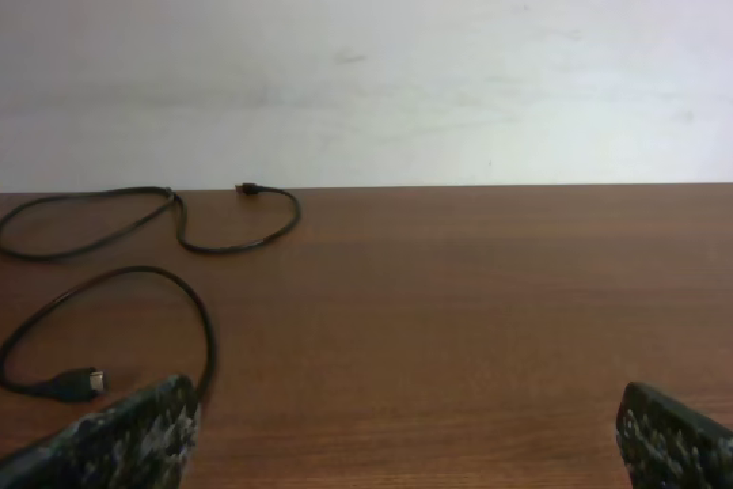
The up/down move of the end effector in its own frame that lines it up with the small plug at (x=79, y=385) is 6 in down.
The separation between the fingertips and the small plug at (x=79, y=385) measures 12 in.
